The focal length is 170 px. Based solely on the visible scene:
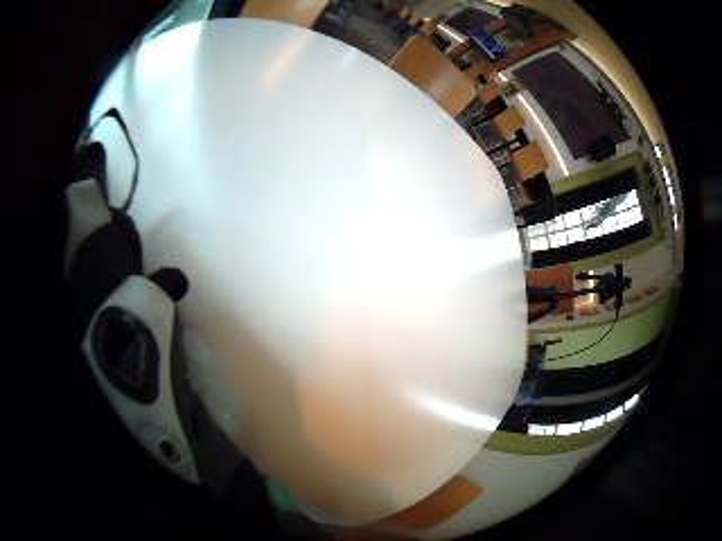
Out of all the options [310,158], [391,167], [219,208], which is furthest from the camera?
[391,167]

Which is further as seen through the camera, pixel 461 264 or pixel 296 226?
pixel 461 264

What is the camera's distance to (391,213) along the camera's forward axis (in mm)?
114

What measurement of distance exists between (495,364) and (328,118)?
0.395m

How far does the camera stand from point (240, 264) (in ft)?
0.212

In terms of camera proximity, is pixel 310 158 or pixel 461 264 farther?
pixel 461 264

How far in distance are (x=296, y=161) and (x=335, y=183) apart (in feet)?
0.084

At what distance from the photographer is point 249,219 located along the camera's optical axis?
0.221 feet

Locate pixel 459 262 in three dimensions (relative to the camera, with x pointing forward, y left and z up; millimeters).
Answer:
(154, -91, -2)

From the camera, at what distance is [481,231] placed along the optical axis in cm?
19.2

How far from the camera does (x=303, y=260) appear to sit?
0.263 feet

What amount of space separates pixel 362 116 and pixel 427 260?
0.439 ft

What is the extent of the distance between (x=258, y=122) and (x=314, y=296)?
0.358ft

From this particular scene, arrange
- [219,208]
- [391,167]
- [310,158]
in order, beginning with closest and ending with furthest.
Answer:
[219,208], [310,158], [391,167]

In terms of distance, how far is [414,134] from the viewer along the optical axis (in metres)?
0.144

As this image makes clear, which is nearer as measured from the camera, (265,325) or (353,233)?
(265,325)

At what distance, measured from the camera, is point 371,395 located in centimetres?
9.3

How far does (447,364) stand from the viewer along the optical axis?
0.458ft

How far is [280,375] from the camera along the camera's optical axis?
0.069 meters

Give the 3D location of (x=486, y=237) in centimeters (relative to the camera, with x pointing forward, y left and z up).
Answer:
(19.8, -16.1, 3.0)

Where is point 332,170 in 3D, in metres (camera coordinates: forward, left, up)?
(0.093, 0.020, 0.054)

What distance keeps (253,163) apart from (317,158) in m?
0.036

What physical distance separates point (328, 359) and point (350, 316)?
27 mm
